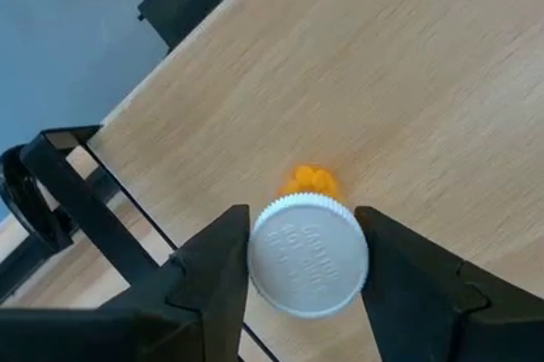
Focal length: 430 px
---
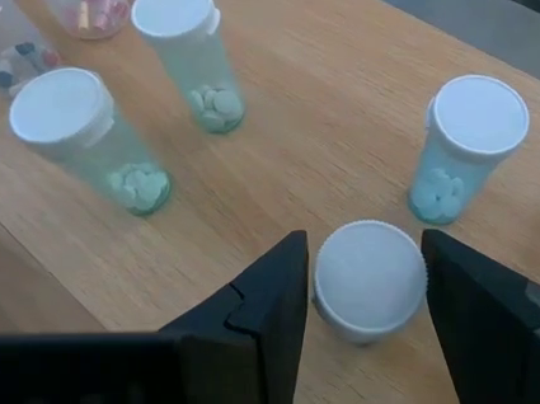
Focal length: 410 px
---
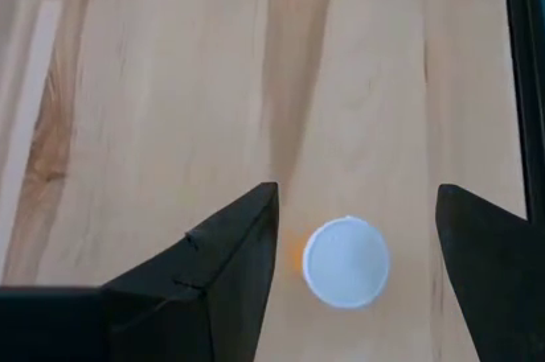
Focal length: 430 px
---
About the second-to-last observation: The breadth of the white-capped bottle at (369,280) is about 2.5cm.
